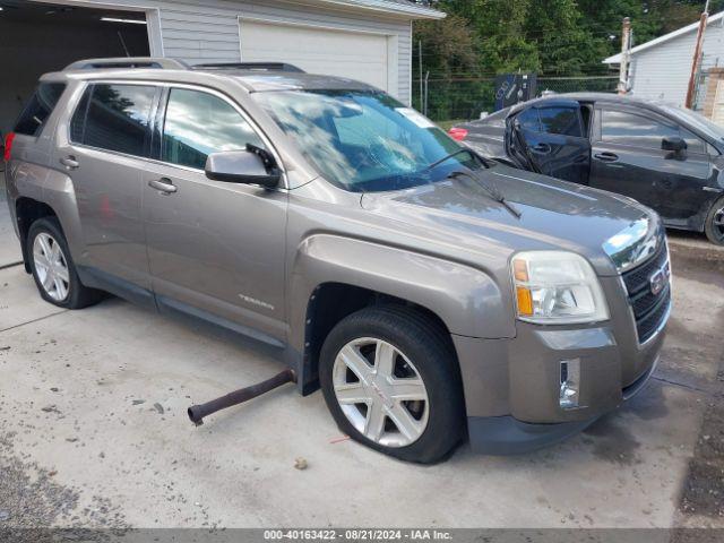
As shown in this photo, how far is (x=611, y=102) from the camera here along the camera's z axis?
703 centimetres

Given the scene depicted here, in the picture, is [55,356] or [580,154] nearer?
[55,356]

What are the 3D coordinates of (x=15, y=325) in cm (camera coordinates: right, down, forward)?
(-264, 41, 466)

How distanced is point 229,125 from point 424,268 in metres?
1.52

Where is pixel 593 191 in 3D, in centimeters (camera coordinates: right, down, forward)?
(134, -46, 354)

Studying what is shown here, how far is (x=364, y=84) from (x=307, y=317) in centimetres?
184

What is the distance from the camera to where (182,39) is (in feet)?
30.2

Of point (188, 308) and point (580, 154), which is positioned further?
point (580, 154)

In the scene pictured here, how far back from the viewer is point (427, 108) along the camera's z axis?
23375 millimetres

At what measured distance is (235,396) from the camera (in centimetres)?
333

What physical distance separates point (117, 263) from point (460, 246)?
2.58m

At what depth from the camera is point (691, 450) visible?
312cm

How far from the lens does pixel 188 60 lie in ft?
30.7

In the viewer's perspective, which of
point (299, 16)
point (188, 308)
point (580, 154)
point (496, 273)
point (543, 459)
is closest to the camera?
point (496, 273)

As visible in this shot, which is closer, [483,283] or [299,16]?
[483,283]

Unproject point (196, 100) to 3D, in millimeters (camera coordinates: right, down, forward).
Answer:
(-964, -997, 3566)

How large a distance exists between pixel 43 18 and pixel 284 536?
49.4 feet

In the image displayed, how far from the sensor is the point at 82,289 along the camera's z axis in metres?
4.75

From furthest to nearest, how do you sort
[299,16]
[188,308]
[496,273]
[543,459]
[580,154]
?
[299,16], [580,154], [188,308], [543,459], [496,273]

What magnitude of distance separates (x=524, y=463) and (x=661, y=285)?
1107mm

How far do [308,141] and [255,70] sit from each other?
39.6 inches

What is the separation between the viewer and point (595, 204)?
3205mm

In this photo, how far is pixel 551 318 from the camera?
2484mm
